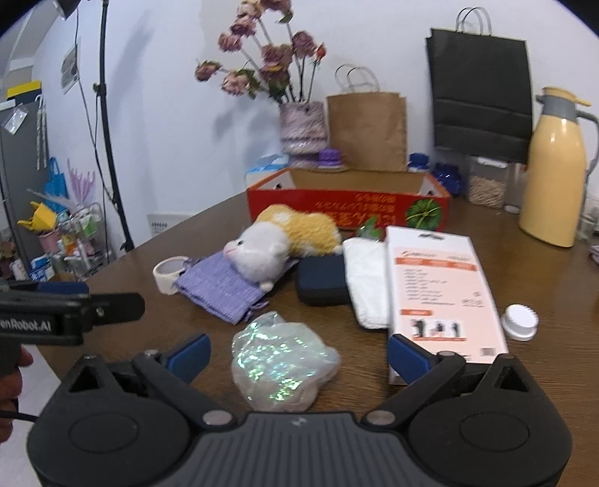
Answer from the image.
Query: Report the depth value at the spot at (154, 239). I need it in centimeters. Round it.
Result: About 48 cm
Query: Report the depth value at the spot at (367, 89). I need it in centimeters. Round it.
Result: About 64 cm
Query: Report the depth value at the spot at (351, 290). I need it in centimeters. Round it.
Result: About 25 cm
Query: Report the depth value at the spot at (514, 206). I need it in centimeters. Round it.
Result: About 59 cm
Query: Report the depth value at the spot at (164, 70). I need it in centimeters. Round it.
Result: About 84 cm
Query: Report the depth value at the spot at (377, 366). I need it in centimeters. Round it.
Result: About 20 cm
